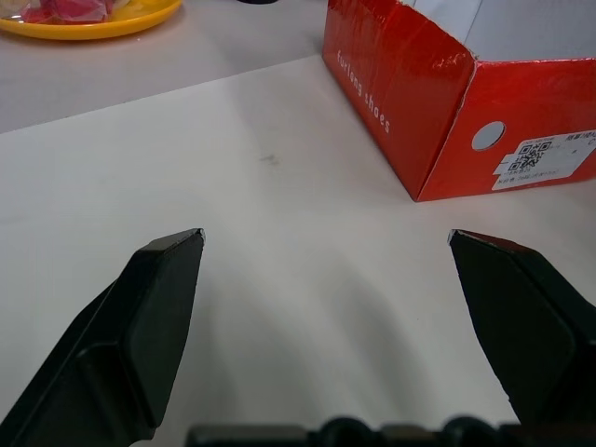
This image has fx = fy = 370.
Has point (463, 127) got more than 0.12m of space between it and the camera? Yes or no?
yes
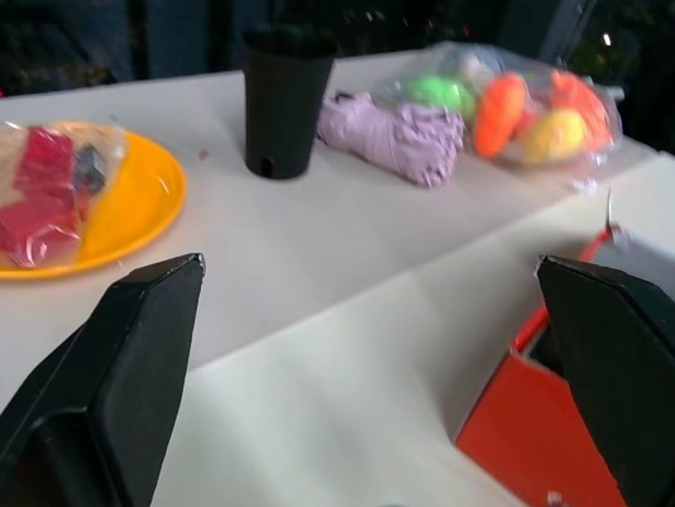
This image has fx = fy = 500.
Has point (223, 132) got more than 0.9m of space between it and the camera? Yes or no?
no
